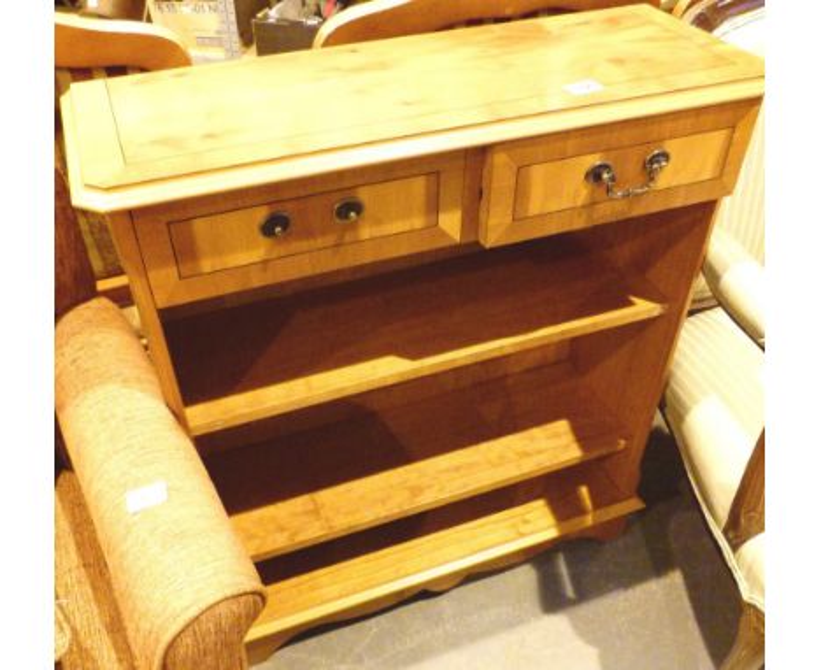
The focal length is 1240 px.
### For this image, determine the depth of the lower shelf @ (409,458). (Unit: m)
1.93

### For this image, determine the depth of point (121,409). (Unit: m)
1.48

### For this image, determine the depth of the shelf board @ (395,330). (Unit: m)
1.71

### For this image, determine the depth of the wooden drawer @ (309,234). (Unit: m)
1.45

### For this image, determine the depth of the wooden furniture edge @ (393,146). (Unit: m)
1.42

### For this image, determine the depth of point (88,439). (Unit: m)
1.46

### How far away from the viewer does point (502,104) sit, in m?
1.47

